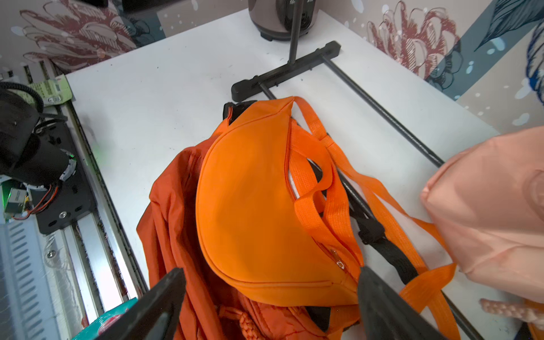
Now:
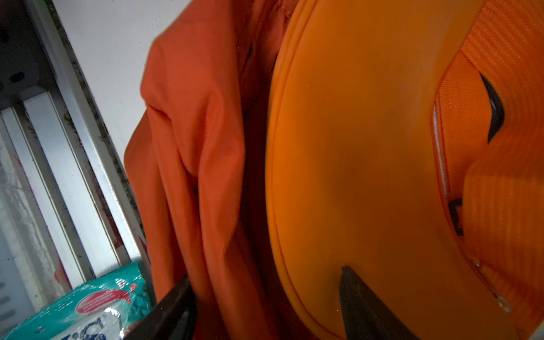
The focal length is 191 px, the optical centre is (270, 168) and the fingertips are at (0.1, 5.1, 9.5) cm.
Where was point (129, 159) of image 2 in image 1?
[141, 230]
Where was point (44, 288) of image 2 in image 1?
[73, 333]
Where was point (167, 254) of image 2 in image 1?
[158, 262]
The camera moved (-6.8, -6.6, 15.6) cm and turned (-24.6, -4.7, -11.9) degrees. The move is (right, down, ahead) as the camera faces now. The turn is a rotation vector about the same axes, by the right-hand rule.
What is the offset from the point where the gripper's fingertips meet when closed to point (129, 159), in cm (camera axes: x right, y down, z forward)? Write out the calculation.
In image 1: (141, 230)
Lens distortion: small, but non-square pixels can throw off triangulation
Depth: about 10.7 cm
Right of the camera = (x - centre x) * depth / focal length = (129 - 270) * 10.7 / 191 = -7.9 cm
Down from the camera = (y - centre y) * depth / focal length = (159 - 168) * 10.7 / 191 = -0.5 cm
From the fingertips = (right, down, depth) - fingertips = (-7.9, -0.5, 10.7) - (0.1, 5.1, 9.5) = (-8.0, -5.6, 1.2) cm
Would the fingertips close on that exact spot? no
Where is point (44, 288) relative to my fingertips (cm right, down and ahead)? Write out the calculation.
In image 1: (73, 333)
Lens distortion: small
Corrected for the turn = (73, 333) rotated by (24.6, 4.7, 11.9) degrees = (118, 188)
Parallax in y = 188 - 288 = -100 px
Pixels from centre = 188 - 168 = 20 px
Depth = (focal length * move down - pixels from centre * move ahead) / parallax = (191 * (-6.6) - 20 * 15.6) / (-100) = (-1260.6 - 312) / (-100) = -1572.6 / (-100) = 15.7 cm
Right of the camera: about -18.6 cm
Down from the camera: about 9.2 cm
From the fingertips = (right, down, depth) - fingertips = (-18.6, 9.2, 15.7) - (0.1, 5.1, 9.5) = (-18.7, 4.1, 6.2) cm
Would the fingertips close on that exact spot? no
